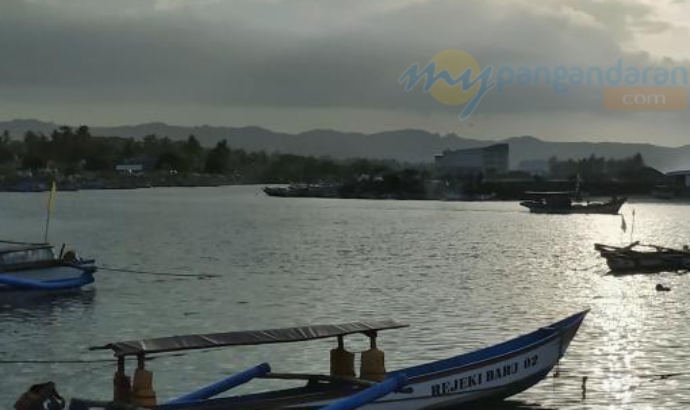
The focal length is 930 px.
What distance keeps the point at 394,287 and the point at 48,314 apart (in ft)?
58.2

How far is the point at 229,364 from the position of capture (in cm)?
2939

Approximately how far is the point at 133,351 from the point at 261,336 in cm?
293

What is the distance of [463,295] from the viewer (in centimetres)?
4797

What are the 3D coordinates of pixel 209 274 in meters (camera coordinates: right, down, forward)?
(-8.34, 4.26, 60.36)

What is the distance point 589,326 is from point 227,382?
19.6 meters

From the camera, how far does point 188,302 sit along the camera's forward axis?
46328 mm

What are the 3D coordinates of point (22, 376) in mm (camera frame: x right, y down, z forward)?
(-9247, 4937, 28942)

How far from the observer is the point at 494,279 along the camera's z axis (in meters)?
57.1

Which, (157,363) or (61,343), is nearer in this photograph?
(157,363)

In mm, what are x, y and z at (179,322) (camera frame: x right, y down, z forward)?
(-6696, 4797, 40007)

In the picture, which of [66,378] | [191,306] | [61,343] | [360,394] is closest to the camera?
[360,394]

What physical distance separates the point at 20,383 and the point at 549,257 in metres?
53.7

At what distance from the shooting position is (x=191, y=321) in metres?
40.2

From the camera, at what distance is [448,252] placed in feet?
259

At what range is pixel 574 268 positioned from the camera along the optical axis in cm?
6545

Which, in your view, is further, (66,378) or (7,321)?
(7,321)

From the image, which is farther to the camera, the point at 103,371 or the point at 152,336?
the point at 152,336

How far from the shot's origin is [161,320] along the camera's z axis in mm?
40972

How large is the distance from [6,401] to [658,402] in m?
16.8

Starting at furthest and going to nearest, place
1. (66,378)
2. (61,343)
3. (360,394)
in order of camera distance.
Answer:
(61,343)
(66,378)
(360,394)

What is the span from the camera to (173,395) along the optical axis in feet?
83.6

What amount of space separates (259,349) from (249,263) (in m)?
37.6
